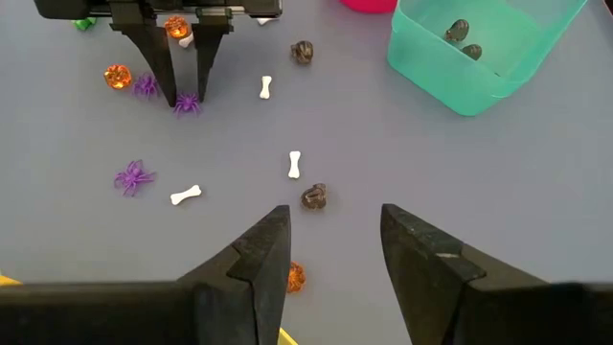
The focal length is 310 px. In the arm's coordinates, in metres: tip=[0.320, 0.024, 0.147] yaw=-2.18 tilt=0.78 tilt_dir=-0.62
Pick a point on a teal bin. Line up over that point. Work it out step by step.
Teal bin: at (518, 27)
Spot straight below the gripper: (317, 272)
Error right in the image ≈ 0.232 m
Error up in the image ≈ 0.265 m
Image right, in the arm's axes = (cos(yaw), sin(yaw)) = (cos(-2.18), sin(-2.18)) = (-0.572, -0.820)
Image up, in the arm's axes = (-sin(yaw), cos(yaw)) = (0.820, -0.572)
Move = error right × image right + error up × image up = 0.232 × (-0.572, -0.820) + 0.265 × (0.820, -0.572) = (0.085, -0.342) m
Goal = tip + move = (0.320, 0.024) + (0.085, -0.342) = (0.405, -0.318) m
Length of the move = √(0.085² + (-0.342)²) = 0.352 m
Lined up before the move (within 0.02 m)? 0.352 ≥ 0.02, so no
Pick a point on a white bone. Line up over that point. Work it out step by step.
White bone: at (192, 192)
Spot straight below the gripper: (317, 272)
Error right in the image ≈ -0.104 m
Error up in the image ≈ 0.064 m
Image right, in the arm's axes = (cos(yaw), sin(yaw)) = (cos(-2.18), sin(-2.18)) = (-0.572, -0.820)
Image up, in the arm's axes = (-sin(yaw), cos(yaw)) = (0.820, -0.572)
Move = error right × image right + error up × image up = -0.104 × (-0.572, -0.820) + 0.064 × (0.820, -0.572) = (0.112, 0.049) m
Goal = tip + move = (0.320, 0.024) + (0.112, 0.049) = (0.432, 0.073) m
Length of the move = √(0.112² + 0.049²) = 0.122 m
Lined up before the move (within 0.02 m)? 0.122 ≥ 0.02, so no
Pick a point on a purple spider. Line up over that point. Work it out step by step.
Purple spider: at (132, 176)
Spot straight below the gripper: (317, 272)
Error right in the image ≈ -0.159 m
Error up in the image ≈ 0.077 m
Image right, in the arm's axes = (cos(yaw), sin(yaw)) = (cos(-2.18), sin(-2.18)) = (-0.572, -0.820)
Image up, in the arm's axes = (-sin(yaw), cos(yaw)) = (0.820, -0.572)
Move = error right × image right + error up × image up = -0.159 × (-0.572, -0.820) + 0.077 × (0.820, -0.572) = (0.154, 0.086) m
Goal = tip + move = (0.320, 0.024) + (0.154, 0.086) = (0.474, 0.110) m
Length of the move = √(0.154² + 0.086²) = 0.176 m
Lined up before the move (within 0.02 m)? 0.176 ≥ 0.02, so no
